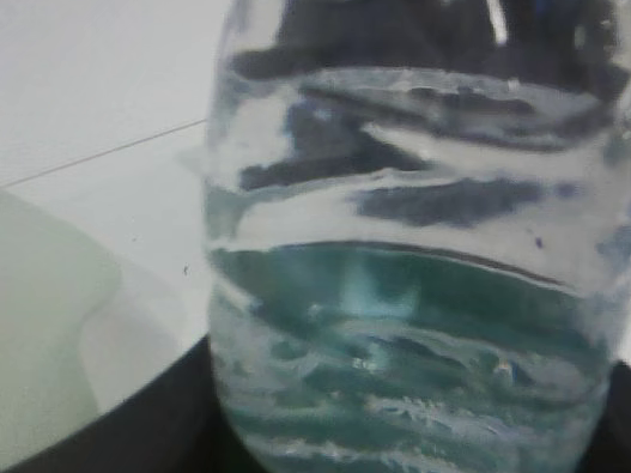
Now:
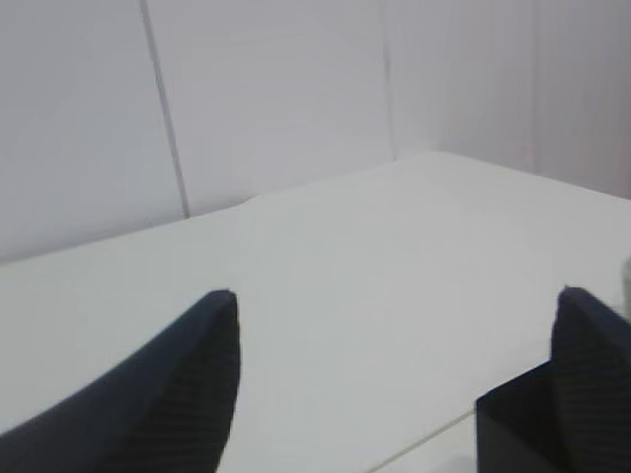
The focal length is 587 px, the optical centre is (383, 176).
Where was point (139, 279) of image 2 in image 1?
out of view
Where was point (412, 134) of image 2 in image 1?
out of view
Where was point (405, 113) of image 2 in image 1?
out of view
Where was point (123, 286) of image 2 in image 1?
out of view
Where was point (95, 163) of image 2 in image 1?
out of view
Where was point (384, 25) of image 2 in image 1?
out of view
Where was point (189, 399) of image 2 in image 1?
on the gripper
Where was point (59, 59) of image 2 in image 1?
out of view
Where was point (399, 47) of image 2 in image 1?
out of view
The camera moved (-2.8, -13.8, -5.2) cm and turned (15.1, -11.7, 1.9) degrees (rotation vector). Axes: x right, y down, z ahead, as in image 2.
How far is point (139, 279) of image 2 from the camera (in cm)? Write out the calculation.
Match in image 1: out of view, so can't triangulate
Estimated depth: about 68.8 cm
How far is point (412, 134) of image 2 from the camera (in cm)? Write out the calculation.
Match in image 1: out of view, so can't triangulate
Estimated depth: about 111.3 cm
